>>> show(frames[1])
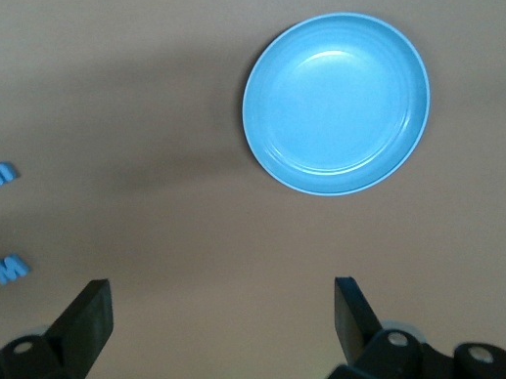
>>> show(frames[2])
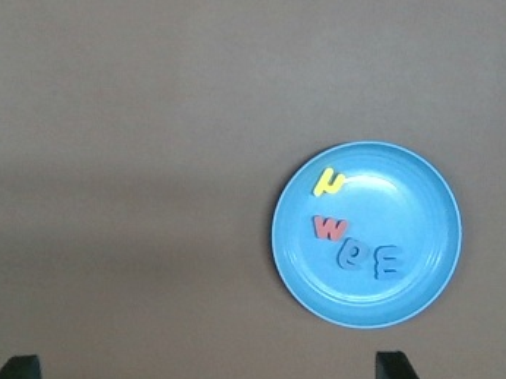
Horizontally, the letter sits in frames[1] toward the left.
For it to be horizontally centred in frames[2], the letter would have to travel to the left.
